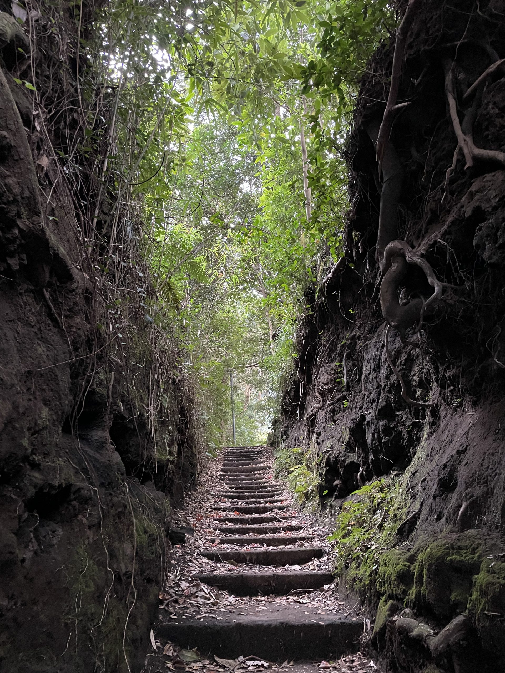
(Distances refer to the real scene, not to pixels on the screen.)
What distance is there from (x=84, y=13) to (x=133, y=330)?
234 centimetres

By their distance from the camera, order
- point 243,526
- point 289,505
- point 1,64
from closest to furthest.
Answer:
point 1,64, point 243,526, point 289,505

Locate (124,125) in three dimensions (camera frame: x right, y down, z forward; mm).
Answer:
(-972, -1608, 2982)

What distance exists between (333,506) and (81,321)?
3463mm

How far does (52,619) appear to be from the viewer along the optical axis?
1.70m

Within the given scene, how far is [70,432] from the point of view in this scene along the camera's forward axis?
2295 millimetres

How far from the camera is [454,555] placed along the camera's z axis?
2.02 m

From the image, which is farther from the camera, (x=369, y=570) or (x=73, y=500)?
(x=369, y=570)

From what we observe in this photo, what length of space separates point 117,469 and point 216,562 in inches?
77.6

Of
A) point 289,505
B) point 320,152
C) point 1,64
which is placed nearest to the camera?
point 1,64

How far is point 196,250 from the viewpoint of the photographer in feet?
15.7

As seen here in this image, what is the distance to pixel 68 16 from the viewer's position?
2697mm

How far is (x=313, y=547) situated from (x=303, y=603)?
816mm

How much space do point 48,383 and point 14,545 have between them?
0.72m

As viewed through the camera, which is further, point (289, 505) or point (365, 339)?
point (289, 505)

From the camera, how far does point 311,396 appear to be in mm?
6434

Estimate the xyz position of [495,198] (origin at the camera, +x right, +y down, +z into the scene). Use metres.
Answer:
(1.31, -0.74, 2.11)

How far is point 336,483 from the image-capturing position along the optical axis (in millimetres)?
4430

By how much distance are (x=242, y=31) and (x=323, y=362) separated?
4.23 meters

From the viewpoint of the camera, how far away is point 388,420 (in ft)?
11.2

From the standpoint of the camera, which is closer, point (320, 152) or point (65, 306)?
point (65, 306)

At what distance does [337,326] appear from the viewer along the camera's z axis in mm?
5148

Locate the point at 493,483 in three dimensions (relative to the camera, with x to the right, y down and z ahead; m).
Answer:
(1.24, 0.76, 2.02)
